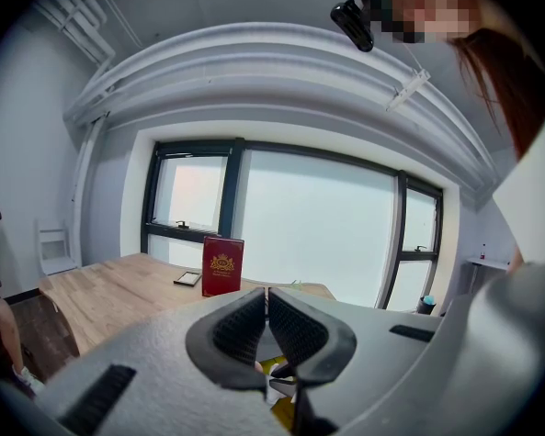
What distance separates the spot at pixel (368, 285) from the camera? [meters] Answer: About 1.18 meters from the camera.
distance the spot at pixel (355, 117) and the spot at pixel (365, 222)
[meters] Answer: About 0.91 meters, straight-line.
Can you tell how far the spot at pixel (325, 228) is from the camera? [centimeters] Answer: The camera is 117 centimeters from the spot at pixel (325, 228).
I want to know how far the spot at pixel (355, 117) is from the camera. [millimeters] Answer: Roughly 854 millimeters.
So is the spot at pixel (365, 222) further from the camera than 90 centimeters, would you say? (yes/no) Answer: Yes
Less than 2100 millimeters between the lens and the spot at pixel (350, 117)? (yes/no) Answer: Yes
